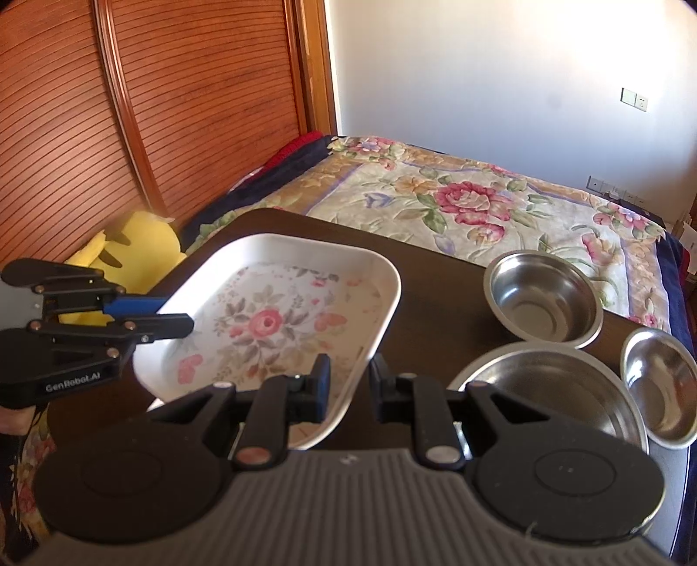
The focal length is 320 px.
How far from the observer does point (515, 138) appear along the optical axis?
159.7 centimetres

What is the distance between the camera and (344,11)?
5.030ft

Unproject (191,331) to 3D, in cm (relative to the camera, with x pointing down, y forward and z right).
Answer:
(3.0, 18.6, -10.1)

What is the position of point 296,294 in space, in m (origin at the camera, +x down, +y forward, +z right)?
(0.006, 0.194, -0.033)

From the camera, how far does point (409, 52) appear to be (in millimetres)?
1567

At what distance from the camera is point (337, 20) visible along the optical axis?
160.0 cm

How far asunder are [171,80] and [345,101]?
161.4 cm

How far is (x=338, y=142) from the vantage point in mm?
1293

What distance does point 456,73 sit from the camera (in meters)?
1.524

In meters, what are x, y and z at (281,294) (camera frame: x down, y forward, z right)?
(0.006, 0.198, -0.043)

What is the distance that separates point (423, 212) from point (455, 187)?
211mm

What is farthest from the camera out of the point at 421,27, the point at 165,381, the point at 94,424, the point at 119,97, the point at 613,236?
the point at 421,27

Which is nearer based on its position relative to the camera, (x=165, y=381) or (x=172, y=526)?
(x=172, y=526)

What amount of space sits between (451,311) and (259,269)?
201mm

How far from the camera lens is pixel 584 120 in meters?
1.274

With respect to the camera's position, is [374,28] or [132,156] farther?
[374,28]

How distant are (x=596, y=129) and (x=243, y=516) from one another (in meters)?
2.069

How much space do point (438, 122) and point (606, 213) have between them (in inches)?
49.47

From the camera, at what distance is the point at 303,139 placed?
1.179 metres

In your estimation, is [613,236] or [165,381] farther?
[613,236]

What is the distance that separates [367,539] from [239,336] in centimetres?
16.3

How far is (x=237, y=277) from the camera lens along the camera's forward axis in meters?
0.209

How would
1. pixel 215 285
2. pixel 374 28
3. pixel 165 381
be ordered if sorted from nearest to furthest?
pixel 165 381, pixel 215 285, pixel 374 28
